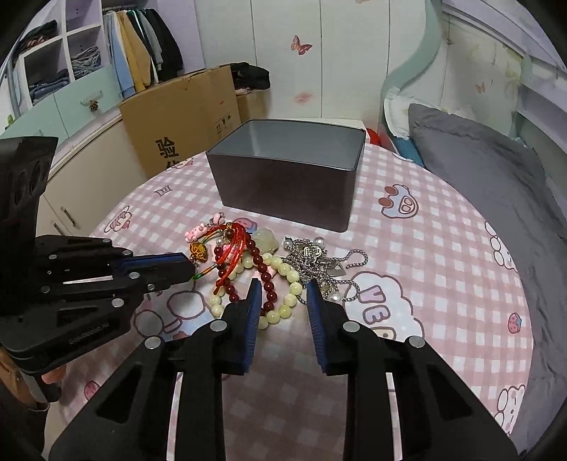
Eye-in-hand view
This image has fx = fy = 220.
Distance of the surface at (173, 278) from the lens? Answer in cm.
Roughly 13.4 cm from the viewpoint.

Give me the range from the camera to the surface at (293, 322). Answer in cm.
14.7 cm from the camera.

Let me know the depth of the surface at (393, 271). Answer in cm.
It's 16.5 cm away.

So how far away from us is the surface at (244, 162) in this picture? Answer in cm.
I'd estimate 18.3 cm.

Between the surface at (173, 278) and the surface at (393, 271), how far is it? Answer in cm.
Looks like 17.0 cm.

Please compare the surface at (149, 177) and the surface at (244, 148) and say which is nearer to the camera.
The surface at (244, 148) is nearer.

Estimate the camera's range to the surface at (201, 259). Answer in cm.
It's 18.2 cm away.

